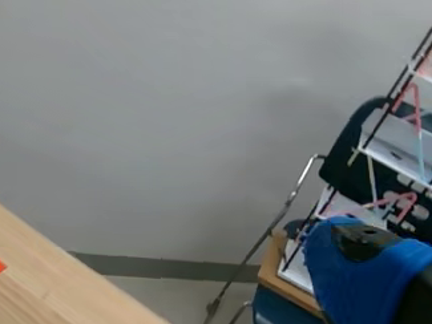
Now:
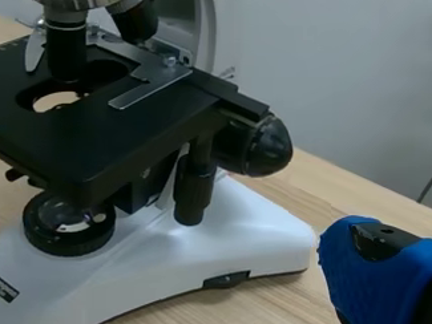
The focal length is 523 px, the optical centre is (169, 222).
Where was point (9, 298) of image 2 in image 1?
out of view
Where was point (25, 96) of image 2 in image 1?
out of view
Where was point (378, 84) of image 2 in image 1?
[215, 146]
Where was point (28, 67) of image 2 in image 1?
out of view
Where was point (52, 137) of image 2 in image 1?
out of view
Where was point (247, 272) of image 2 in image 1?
out of view
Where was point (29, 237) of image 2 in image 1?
out of view
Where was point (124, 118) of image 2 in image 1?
out of view
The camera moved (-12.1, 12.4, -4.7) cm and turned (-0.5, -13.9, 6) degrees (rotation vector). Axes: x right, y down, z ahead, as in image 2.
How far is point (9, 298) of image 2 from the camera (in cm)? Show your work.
In image 1: out of view, so can't triangulate
Depth ≈ 34.5 cm
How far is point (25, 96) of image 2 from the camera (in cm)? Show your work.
In image 1: out of view, so can't triangulate
Depth ≈ 29.2 cm
